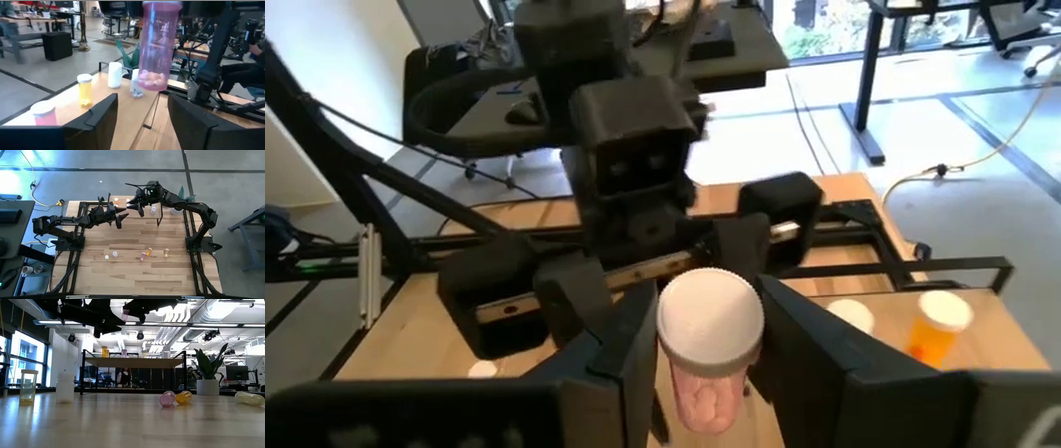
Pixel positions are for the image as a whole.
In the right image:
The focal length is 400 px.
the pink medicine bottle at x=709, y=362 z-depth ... 9 cm
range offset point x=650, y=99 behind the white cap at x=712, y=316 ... 9 cm
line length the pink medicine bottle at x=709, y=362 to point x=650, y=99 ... 13 cm
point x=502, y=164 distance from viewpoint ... 271 cm
